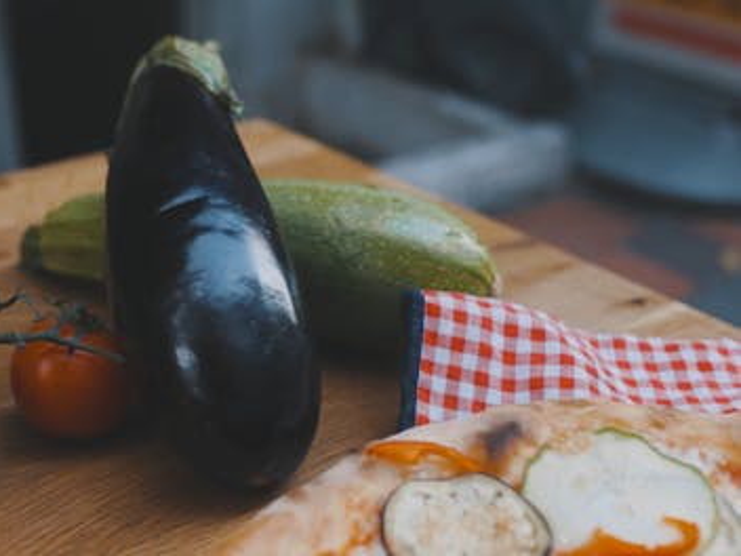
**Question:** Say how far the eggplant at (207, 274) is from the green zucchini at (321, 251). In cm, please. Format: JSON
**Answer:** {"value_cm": 9.4}

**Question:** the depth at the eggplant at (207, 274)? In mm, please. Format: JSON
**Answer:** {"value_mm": 552}

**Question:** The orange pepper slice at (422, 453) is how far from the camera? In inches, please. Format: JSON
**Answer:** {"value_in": 21.1}

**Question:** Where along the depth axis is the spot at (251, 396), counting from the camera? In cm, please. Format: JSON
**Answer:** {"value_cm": 53.8}

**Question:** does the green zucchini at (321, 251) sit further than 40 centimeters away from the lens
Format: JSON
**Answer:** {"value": true}

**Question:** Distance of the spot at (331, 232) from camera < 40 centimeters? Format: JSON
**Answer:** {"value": false}

